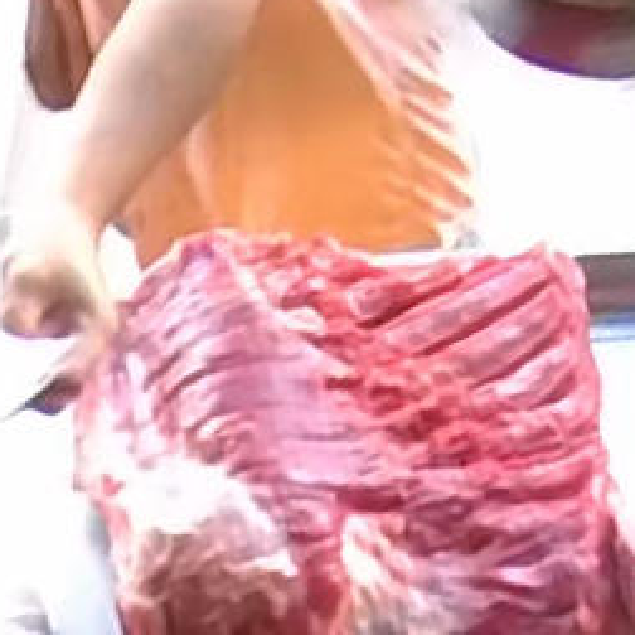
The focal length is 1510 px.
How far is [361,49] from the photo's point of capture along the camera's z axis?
1.101 metres

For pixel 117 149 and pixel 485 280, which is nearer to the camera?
pixel 117 149

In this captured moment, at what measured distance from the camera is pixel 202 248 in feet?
2.899

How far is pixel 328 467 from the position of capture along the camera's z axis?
2.533 ft

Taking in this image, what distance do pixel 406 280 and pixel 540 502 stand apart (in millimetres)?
171

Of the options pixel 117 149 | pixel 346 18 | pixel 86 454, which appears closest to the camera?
pixel 117 149

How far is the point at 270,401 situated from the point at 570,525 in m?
0.168

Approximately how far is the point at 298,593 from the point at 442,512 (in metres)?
0.094

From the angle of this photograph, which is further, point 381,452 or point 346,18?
point 346,18

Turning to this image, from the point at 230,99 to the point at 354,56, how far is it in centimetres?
9.5

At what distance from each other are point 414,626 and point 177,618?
0.386 feet

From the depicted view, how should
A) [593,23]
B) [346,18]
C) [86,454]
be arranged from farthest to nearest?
[346,18]
[86,454]
[593,23]

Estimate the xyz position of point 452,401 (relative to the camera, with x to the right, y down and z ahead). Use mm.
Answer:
(74, 46, 827)

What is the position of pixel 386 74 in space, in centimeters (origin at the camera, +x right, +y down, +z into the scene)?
(5.2, -18.2, 112.0)

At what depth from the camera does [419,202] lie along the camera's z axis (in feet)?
3.970

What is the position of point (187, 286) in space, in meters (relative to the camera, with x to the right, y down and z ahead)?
(-0.074, -0.018, 0.873)

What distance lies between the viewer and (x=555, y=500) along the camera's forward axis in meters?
0.794

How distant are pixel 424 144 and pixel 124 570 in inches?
20.84

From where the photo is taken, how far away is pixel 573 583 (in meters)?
0.758

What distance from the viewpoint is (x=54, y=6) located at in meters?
1.146

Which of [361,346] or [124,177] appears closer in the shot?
[124,177]

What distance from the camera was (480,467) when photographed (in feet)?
2.630

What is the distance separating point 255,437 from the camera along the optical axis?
0.773 metres
